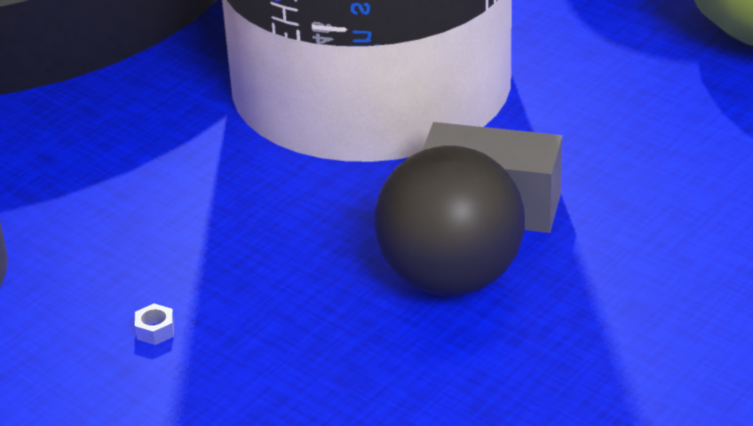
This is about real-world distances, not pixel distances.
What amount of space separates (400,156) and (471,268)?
80 millimetres

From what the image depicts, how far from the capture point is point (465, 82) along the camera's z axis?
53.4cm

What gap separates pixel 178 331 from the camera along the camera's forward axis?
1.576 ft

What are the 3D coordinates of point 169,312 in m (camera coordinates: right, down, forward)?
(-0.055, 0.026, 0.479)

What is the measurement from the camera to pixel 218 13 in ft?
2.001

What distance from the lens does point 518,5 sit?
1.990 feet

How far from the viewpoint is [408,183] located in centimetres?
46.8

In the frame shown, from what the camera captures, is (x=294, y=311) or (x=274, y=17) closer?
(x=294, y=311)

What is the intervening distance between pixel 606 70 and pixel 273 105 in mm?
109

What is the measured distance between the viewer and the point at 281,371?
1.530 ft

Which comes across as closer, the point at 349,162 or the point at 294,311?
the point at 294,311

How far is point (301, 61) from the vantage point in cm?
52.3

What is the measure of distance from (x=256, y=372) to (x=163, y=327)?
28 millimetres

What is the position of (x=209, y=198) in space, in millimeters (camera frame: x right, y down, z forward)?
(-48, -4, 527)

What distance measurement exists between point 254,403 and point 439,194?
7.0 centimetres

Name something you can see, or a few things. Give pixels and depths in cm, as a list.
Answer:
- nut (151,319): 48.2 cm

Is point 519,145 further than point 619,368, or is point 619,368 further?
point 519,145

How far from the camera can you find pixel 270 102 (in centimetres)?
53.9
